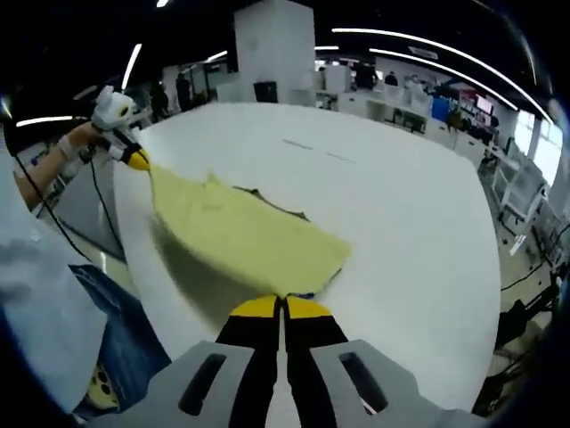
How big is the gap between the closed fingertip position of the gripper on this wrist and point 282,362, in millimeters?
113

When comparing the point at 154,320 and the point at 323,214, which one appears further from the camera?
the point at 323,214

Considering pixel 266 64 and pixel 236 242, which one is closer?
pixel 236 242

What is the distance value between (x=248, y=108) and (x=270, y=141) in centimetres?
79.9

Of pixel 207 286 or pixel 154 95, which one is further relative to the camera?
pixel 154 95

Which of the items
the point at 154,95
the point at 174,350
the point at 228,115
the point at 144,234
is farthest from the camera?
the point at 154,95

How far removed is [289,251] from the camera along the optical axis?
27.8 cm

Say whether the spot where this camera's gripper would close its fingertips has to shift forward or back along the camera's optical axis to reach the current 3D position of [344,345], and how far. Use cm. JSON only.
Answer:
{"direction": "back", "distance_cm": 7.0}

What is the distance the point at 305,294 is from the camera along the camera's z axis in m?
0.225

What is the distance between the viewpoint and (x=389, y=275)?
0.235 meters

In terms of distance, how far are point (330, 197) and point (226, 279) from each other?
0.827 feet

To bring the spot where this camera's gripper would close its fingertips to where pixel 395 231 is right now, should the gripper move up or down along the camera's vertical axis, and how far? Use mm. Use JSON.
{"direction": "up", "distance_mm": 25}

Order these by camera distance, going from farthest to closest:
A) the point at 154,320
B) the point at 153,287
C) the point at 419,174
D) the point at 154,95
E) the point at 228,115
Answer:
the point at 154,95 > the point at 228,115 > the point at 419,174 > the point at 153,287 > the point at 154,320

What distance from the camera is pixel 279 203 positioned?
368 mm

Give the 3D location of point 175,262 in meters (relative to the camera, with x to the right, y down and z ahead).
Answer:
(-0.175, 0.079, 0.270)

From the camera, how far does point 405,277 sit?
227 mm

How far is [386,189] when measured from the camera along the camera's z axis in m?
0.391

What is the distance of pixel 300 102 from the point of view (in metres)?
2.633

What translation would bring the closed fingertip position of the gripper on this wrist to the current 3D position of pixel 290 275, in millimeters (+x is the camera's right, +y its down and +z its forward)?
(0, 28, 119)

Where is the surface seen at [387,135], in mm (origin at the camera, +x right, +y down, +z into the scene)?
(476, -358, 701)

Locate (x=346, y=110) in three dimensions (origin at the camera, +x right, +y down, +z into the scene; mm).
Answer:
(825, -1329, 2041)

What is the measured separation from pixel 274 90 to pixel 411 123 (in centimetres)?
300.2

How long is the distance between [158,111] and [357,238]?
19.472 ft

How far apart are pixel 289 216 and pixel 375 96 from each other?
2561mm

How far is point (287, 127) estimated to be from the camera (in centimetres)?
75.9

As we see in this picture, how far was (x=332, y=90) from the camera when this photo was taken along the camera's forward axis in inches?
81.37

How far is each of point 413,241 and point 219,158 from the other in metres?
0.561
